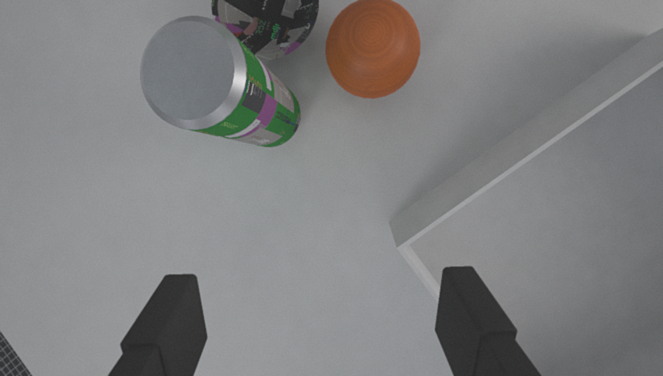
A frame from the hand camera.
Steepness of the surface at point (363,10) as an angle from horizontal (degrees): 29
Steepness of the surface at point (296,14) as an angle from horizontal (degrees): 47
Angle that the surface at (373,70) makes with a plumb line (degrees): 52
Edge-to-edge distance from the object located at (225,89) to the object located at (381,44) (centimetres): 3.3
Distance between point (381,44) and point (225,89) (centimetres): 10.7
